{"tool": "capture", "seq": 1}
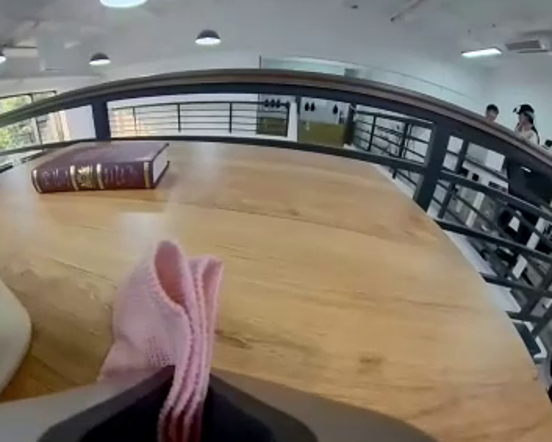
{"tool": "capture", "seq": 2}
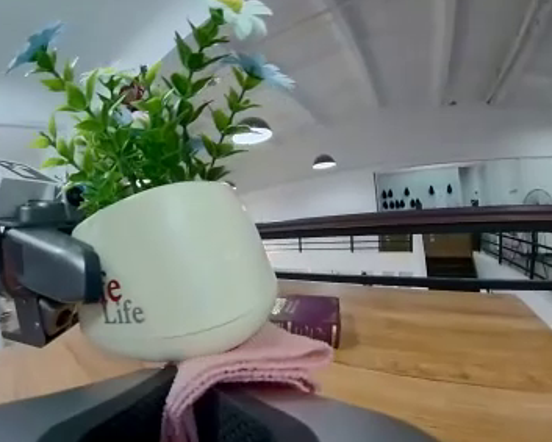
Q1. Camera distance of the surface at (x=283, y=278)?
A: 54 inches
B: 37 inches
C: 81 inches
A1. B: 37 inches

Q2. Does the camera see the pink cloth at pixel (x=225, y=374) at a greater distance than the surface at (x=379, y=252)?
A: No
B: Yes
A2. A: No

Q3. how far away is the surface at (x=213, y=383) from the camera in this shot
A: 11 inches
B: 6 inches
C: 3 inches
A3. C: 3 inches

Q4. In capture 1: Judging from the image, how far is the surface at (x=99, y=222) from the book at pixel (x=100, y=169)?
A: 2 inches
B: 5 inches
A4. B: 5 inches

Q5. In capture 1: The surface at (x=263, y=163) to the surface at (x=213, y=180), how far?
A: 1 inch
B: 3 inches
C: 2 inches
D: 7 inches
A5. D: 7 inches

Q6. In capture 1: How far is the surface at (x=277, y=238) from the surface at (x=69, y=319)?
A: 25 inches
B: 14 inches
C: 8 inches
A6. C: 8 inches

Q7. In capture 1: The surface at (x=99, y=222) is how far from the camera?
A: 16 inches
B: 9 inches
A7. B: 9 inches

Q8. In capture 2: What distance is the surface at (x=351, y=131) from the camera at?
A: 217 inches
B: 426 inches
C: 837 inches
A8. A: 217 inches

